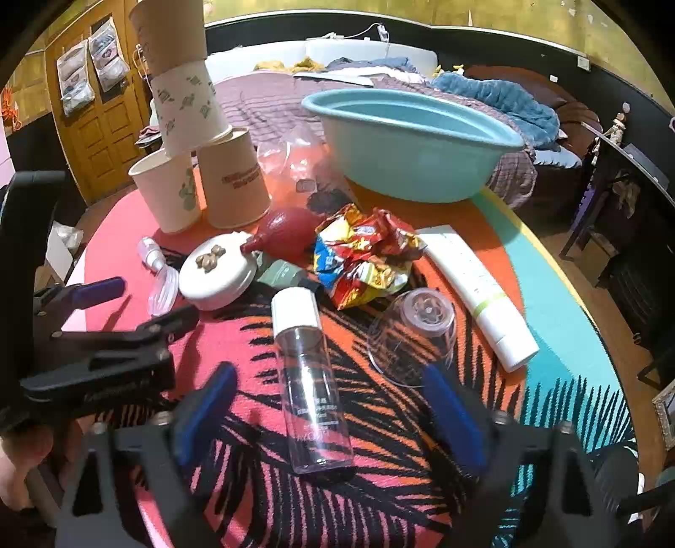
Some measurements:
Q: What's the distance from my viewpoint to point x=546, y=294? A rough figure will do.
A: It's 18 centimetres away.
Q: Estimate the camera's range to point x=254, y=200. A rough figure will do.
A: That's 23 centimetres.
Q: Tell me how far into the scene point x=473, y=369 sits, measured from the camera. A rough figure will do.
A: It's about 15 centimetres away.
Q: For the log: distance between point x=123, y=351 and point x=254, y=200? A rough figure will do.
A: I'd say 18 centimetres.
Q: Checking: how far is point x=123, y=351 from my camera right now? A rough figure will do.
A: I'd estimate 9 centimetres.
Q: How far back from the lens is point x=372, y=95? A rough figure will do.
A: It's about 32 centimetres away.
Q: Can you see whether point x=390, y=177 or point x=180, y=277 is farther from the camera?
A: My answer is point x=390, y=177.
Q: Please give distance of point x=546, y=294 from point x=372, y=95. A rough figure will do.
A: About 37 centimetres apart.
